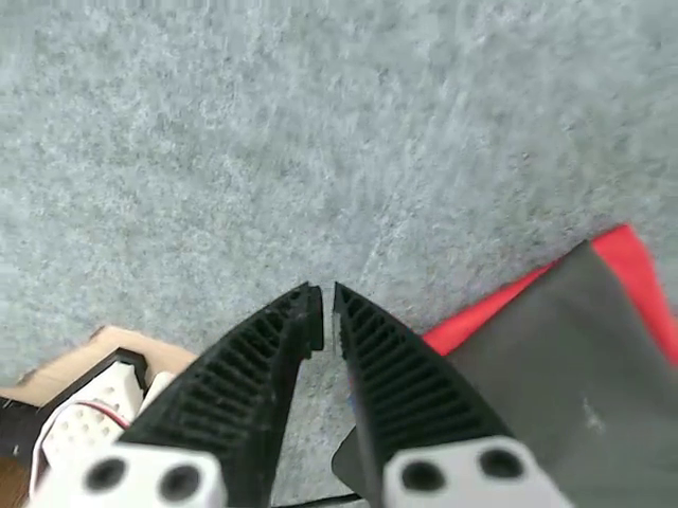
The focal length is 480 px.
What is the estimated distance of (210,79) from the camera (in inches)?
8.19

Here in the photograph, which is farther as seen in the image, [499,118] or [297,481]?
[297,481]

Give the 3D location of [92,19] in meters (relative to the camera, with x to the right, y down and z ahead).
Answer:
(-0.099, -0.094, 0.198)

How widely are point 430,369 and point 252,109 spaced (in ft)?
0.500

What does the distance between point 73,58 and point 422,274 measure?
185 mm

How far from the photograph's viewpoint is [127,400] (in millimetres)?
242

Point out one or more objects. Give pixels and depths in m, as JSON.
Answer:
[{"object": "red shirt", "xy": [642, 265], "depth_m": 0.231}, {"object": "dark grey shirt", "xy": [550, 360], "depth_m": 0.225}]

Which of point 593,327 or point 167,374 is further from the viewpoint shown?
point 167,374

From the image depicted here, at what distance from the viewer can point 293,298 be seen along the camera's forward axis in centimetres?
13.2

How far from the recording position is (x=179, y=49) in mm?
204

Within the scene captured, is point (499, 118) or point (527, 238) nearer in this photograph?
point (499, 118)

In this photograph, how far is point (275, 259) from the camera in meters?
0.237

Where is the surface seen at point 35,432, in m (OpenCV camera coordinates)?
(-0.158, 0.098, 0.255)

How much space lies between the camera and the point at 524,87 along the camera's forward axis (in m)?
0.215

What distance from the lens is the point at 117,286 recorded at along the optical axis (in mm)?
237

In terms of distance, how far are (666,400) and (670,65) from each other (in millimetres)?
157

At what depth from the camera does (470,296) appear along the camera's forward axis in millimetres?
249

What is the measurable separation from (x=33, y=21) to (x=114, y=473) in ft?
0.649
